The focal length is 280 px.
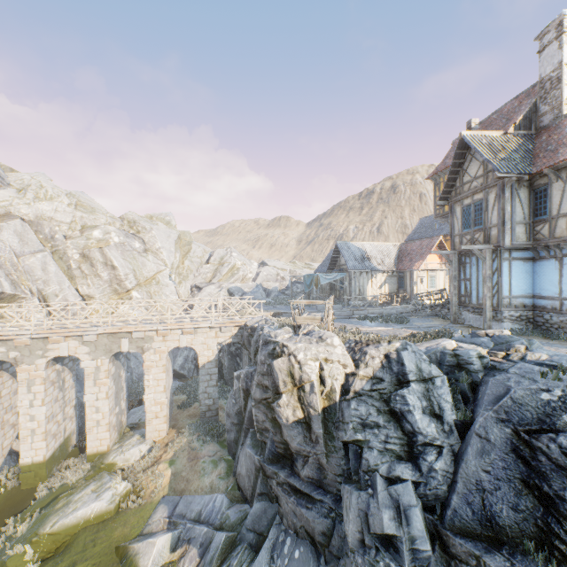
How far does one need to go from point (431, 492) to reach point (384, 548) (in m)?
1.83

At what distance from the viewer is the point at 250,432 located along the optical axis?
40.8 ft

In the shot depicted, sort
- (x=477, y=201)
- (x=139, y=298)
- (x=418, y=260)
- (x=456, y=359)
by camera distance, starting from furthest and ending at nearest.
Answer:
(x=139, y=298), (x=418, y=260), (x=477, y=201), (x=456, y=359)

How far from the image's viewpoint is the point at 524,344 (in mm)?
8945

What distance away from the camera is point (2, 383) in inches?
643

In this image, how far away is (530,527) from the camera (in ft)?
20.0

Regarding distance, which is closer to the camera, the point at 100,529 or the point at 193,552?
the point at 193,552

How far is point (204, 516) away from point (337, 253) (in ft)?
80.3

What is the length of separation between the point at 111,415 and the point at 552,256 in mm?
23638

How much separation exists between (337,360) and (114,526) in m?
11.1

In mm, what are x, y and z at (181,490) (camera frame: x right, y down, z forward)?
(-4605, 9309, 12758)

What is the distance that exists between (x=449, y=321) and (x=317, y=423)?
11929 mm

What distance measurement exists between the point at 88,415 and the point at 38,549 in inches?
235

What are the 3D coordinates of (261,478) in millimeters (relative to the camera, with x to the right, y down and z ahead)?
(-821, 7386, 10719)

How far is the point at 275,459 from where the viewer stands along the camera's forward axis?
10672mm

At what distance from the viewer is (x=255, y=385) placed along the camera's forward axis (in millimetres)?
11945

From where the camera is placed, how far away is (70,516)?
37.2ft

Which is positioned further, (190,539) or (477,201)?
(477,201)

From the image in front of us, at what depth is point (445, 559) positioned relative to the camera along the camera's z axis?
6633mm

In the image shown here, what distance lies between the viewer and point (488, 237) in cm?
1364

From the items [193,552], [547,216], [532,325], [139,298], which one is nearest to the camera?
[193,552]

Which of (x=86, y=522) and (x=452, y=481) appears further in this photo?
(x=86, y=522)

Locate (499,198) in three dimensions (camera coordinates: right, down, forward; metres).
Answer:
(9.84, -3.90, 12.93)
